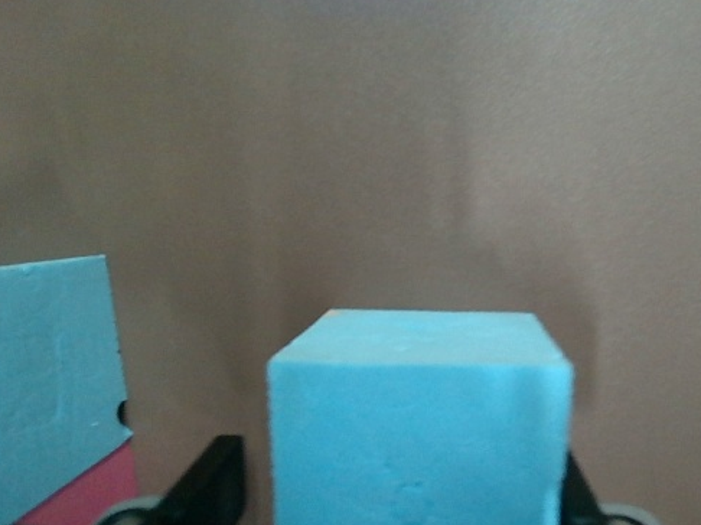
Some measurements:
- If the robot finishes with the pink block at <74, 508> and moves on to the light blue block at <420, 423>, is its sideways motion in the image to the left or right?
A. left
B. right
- B.
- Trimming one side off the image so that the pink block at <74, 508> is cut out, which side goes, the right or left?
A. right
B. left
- B.
